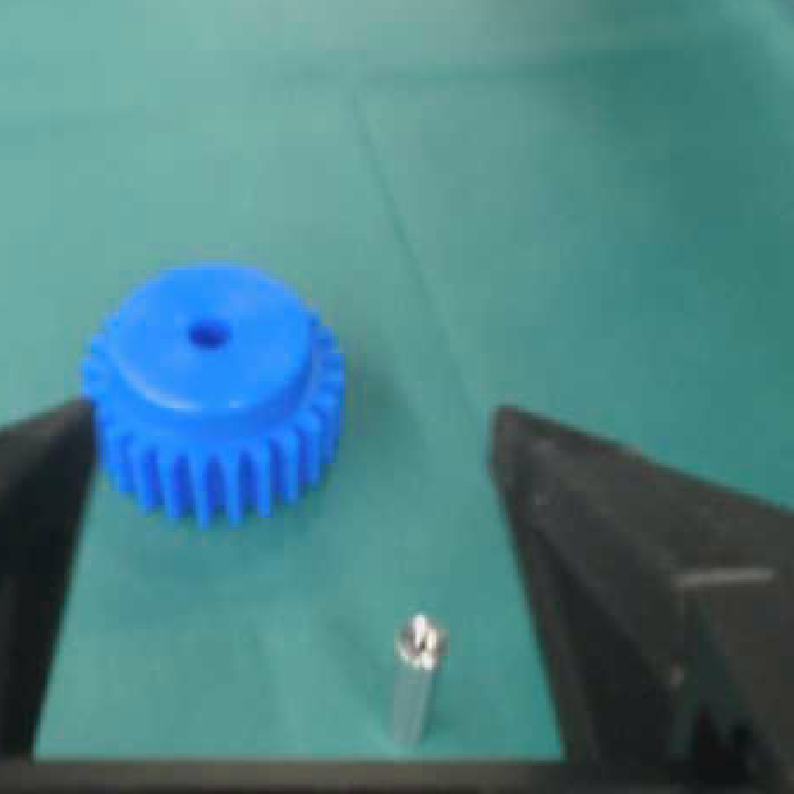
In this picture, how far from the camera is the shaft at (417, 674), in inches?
10.5 in

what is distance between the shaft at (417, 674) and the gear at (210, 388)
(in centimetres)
9.8 cm

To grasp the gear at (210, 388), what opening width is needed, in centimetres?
7.6 cm

